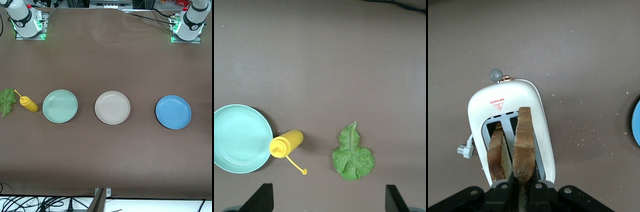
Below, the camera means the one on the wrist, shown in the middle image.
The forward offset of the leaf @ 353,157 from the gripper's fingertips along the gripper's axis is 38 centimetres.
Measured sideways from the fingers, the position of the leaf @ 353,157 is 4 centimetres right.
